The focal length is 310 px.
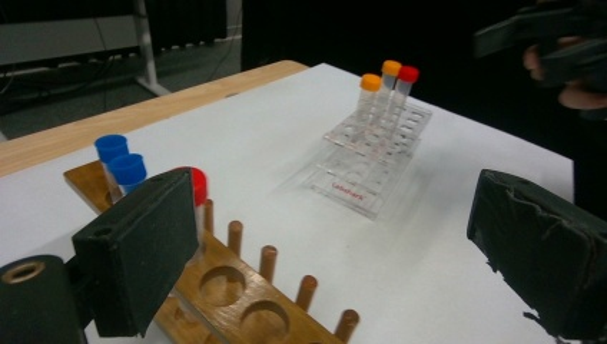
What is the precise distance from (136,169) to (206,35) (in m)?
2.653

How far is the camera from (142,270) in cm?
6.6

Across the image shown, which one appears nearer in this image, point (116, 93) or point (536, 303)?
point (536, 303)

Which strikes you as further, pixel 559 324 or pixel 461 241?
pixel 461 241

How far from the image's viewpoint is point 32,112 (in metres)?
1.461

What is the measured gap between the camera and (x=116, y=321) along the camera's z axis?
62 millimetres

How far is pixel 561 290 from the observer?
0.202 ft

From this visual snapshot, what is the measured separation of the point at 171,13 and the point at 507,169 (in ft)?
7.811

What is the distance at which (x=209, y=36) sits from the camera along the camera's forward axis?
2505 millimetres

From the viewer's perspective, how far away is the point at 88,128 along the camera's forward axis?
41.9 cm

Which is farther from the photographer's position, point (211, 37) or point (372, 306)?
point (211, 37)

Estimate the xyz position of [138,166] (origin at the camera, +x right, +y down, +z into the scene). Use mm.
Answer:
(-85, -3, 160)

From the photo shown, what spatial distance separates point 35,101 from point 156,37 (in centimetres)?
91.6

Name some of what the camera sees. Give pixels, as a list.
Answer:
- clear plastic rack (372,152)

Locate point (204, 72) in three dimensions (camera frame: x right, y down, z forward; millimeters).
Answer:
(-679, -683, 2117)

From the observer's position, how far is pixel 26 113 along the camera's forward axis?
1.448 m

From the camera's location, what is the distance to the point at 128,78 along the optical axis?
187.6 centimetres

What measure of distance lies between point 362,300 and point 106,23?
179.7cm
